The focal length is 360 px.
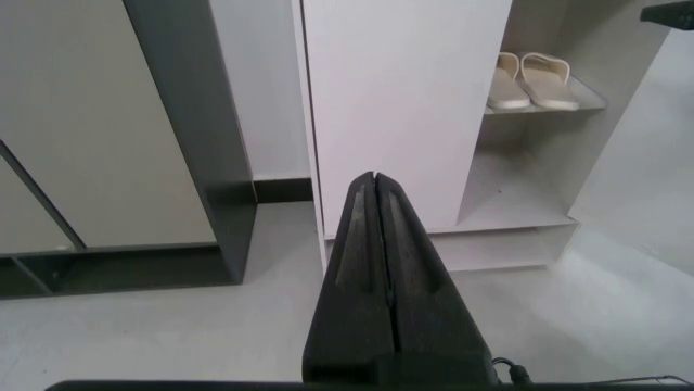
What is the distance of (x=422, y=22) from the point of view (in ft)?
1.483

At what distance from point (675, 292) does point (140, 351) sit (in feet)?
3.644

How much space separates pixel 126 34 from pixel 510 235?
2.658 ft

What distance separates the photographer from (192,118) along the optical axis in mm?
573

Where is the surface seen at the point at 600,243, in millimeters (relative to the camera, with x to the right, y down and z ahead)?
(613, 103, 847)

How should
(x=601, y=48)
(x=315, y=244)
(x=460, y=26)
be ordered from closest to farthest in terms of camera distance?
1. (x=460, y=26)
2. (x=601, y=48)
3. (x=315, y=244)

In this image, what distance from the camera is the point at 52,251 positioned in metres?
0.674

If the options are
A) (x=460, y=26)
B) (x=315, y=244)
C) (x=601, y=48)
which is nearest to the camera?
(x=460, y=26)

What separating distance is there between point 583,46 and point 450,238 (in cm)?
45.7

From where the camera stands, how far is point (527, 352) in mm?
666

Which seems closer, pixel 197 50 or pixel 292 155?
pixel 197 50

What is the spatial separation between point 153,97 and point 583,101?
2.270 ft

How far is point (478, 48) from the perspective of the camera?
18.78 inches

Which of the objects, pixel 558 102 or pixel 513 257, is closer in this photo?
pixel 558 102

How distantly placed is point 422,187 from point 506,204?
232mm

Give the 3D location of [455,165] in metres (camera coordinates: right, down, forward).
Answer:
(0.187, -0.060, 0.602)

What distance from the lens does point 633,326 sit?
698 mm

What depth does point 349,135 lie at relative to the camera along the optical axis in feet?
1.803

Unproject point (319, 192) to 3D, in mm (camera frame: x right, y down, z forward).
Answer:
(-47, -15, 622)

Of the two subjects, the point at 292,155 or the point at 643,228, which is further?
the point at 292,155

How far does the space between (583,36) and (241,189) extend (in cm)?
77.2

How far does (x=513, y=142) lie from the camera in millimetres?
879

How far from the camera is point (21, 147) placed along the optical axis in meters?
0.533
